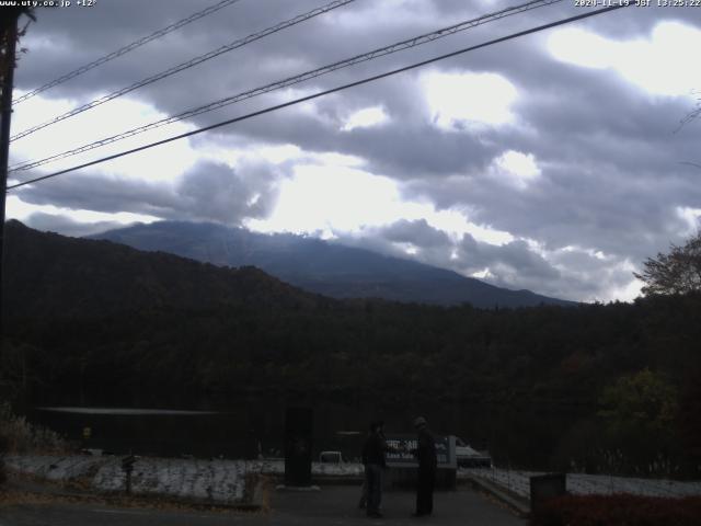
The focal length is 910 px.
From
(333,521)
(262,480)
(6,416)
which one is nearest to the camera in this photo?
(333,521)

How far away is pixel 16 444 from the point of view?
70.7ft

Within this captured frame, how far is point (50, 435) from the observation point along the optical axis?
27094 millimetres

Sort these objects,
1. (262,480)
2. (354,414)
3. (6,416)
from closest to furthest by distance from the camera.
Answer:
(262,480) → (6,416) → (354,414)

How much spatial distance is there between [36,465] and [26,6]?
1152 cm

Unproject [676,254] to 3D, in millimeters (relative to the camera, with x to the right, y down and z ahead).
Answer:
(14561, -367, 40719)

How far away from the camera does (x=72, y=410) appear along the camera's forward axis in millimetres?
64062

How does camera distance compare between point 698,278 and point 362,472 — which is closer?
point 362,472

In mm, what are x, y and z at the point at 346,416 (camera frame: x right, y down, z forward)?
(-305, 12244, 72500)

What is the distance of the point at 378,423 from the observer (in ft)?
49.4

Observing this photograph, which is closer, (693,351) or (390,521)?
(390,521)

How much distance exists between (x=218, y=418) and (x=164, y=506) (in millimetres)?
50723

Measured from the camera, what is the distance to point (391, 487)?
17.4 m

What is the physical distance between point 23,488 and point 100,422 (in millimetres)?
41069

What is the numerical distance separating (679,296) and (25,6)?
111 ft

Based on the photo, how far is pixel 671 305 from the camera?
39.1 m

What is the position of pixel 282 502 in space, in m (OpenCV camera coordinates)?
(-1.19, 4.14, 15.77)

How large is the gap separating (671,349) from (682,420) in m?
13.9

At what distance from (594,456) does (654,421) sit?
402 inches

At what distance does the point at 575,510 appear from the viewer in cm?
1001

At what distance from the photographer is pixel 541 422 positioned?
7188 centimetres

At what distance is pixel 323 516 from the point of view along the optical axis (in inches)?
567

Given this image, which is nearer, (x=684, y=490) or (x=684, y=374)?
(x=684, y=490)
